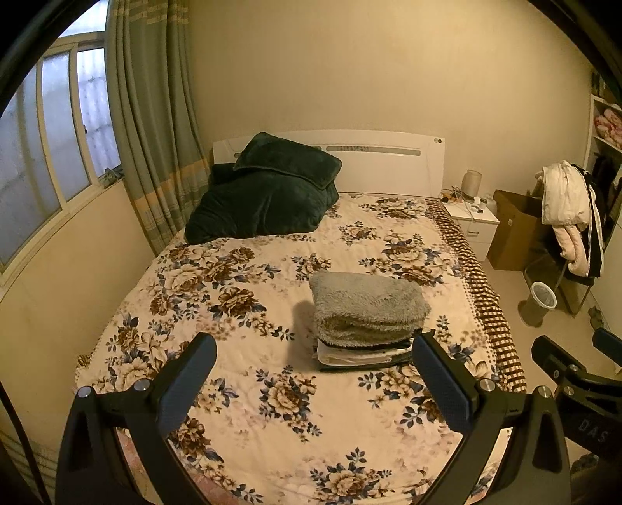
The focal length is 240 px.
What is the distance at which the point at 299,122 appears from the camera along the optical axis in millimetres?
1501

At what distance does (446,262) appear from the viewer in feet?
3.32

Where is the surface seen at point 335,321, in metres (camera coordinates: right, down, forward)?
(0.053, 0.130, 0.533)

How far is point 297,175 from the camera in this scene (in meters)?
1.39

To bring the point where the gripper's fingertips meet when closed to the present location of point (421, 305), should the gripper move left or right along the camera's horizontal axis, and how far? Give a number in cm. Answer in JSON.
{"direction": "right", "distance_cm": 27.4}

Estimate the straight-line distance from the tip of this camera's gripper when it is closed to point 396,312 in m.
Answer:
0.45

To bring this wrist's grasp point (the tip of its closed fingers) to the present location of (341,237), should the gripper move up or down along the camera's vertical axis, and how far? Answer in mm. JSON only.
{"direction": "up", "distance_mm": 170}

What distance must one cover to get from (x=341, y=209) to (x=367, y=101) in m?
0.80

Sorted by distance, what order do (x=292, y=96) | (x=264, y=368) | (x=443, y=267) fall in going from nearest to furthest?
(x=264, y=368) < (x=443, y=267) < (x=292, y=96)

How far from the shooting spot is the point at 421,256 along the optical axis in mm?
1063

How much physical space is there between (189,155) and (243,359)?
1.60 meters

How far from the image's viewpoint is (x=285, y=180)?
4.369 ft

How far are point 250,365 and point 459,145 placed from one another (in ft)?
6.17

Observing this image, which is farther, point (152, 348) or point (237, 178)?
point (237, 178)

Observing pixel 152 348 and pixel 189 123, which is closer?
pixel 152 348

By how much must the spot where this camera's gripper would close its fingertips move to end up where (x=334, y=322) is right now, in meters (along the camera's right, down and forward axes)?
(0.053, 0.098, 0.403)

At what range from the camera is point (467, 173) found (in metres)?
1.48

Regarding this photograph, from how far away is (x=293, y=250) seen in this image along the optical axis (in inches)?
45.87

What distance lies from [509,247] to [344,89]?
1.74 meters

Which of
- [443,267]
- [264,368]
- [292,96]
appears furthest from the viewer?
[292,96]

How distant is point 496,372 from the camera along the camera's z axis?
1.838 ft

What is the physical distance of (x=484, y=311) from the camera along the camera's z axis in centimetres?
76.1

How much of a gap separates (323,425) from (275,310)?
463 millimetres

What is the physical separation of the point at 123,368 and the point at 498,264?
252.9cm

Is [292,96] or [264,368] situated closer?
[264,368]

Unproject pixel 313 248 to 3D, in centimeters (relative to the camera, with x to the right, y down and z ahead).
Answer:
(0.6, -7.6, 117.8)

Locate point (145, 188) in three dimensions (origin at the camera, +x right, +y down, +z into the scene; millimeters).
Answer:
(-1028, -465, 1160)
